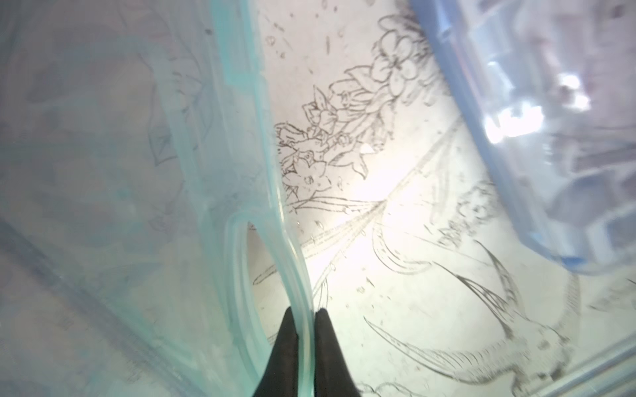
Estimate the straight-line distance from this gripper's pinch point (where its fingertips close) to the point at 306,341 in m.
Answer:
0.013

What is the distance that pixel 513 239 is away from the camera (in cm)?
13.1

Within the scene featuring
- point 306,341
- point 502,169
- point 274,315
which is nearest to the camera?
point 306,341

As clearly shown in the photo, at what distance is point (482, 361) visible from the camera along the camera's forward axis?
164 millimetres

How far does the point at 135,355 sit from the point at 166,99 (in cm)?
14.0

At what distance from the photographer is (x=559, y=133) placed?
9.3 cm

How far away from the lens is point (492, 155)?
0.103 m

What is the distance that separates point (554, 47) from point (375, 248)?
10.5 centimetres

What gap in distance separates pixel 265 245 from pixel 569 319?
21.7cm

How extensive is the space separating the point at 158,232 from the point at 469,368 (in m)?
0.226

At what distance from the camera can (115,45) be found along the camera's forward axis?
88 millimetres

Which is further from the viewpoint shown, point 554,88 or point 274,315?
point 274,315

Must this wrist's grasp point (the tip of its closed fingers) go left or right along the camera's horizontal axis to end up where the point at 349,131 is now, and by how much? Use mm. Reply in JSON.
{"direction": "right", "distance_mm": 19}

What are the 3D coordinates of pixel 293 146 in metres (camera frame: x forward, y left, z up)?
(0.105, 0.007, 0.021)

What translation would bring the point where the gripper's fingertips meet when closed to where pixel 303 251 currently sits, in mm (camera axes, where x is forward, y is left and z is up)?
(28, 3, 21)

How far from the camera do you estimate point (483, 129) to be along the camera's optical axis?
97 millimetres

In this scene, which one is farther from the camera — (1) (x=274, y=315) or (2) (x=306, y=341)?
(1) (x=274, y=315)

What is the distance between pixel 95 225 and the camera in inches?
4.34

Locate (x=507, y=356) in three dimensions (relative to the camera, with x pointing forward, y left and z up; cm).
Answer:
(16.4, -14.7, -11.1)

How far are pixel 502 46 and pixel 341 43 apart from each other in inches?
2.31

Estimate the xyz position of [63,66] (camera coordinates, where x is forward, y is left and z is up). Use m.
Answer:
(0.089, 0.098, 0.048)

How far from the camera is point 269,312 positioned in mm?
135

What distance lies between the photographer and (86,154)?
9.9 cm

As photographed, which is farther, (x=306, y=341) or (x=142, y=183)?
(x=142, y=183)

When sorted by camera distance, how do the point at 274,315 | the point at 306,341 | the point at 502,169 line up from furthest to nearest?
the point at 274,315 → the point at 502,169 → the point at 306,341

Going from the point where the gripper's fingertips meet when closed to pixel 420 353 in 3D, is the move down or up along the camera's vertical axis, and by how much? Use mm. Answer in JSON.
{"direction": "down", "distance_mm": 54}

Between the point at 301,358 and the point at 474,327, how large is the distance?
0.461 feet
